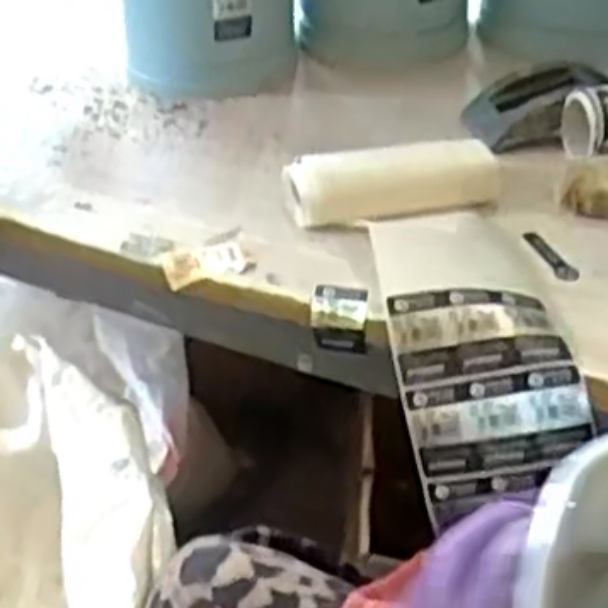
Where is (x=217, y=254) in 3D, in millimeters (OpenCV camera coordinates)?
(-57, -32, 691)

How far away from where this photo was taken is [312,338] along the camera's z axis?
0.66 m

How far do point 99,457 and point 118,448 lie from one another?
0.64 inches

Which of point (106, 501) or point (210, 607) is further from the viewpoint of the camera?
point (106, 501)

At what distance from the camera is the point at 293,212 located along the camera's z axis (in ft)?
2.36

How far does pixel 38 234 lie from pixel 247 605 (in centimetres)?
31.2

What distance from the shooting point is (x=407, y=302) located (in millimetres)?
633

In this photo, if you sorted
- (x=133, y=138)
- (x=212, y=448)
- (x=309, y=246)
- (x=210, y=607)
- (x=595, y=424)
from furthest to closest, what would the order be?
(x=212, y=448), (x=133, y=138), (x=309, y=246), (x=595, y=424), (x=210, y=607)

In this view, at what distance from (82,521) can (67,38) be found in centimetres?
64.2

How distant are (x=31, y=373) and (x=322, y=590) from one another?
0.888 ft

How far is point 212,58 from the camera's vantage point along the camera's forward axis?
89.2cm

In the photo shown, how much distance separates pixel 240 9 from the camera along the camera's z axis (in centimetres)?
82.0

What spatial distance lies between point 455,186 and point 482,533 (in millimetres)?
524

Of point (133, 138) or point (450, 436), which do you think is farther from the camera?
point (133, 138)

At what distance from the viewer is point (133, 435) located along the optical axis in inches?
26.75

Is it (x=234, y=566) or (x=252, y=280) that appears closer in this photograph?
(x=234, y=566)

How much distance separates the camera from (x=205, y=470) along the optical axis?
1306 millimetres

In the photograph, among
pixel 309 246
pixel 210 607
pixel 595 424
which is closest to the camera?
pixel 210 607

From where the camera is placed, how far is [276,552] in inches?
22.40

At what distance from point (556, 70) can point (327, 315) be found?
0.30 meters

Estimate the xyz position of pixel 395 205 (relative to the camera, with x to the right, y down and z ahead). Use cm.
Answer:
(6.1, -6.7, 71.7)

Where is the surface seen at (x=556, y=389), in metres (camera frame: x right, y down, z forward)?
(0.139, 0.047, 0.612)

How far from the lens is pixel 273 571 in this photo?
1.801 ft
